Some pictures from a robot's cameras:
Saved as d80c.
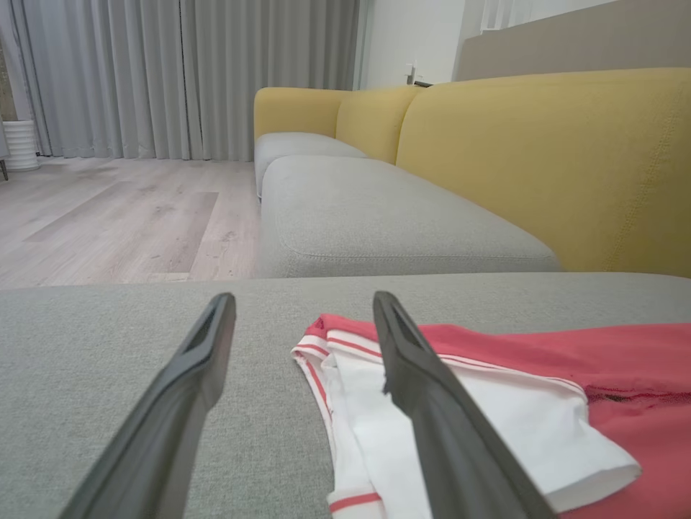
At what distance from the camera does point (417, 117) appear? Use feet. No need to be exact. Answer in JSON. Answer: {"estimate_ft": 5}
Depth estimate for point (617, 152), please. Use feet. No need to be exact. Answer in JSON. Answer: {"estimate_ft": 2}
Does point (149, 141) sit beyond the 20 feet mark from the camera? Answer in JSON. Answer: {"estimate": false}
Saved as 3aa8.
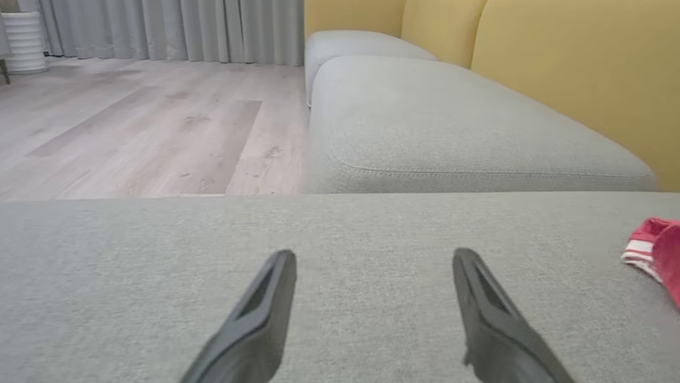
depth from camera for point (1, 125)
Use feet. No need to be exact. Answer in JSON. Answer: {"estimate_ft": 6}
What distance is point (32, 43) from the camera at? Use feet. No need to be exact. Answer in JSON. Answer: {"estimate_ft": 9}
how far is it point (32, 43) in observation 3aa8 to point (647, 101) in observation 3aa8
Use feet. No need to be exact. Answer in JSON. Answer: {"estimate_ft": 11}
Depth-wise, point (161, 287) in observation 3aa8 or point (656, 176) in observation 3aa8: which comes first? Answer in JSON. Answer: {"estimate": "point (161, 287) in observation 3aa8"}
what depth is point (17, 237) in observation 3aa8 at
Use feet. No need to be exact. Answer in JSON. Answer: {"estimate_ft": 1}
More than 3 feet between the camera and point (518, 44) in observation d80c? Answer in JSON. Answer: {"estimate": true}
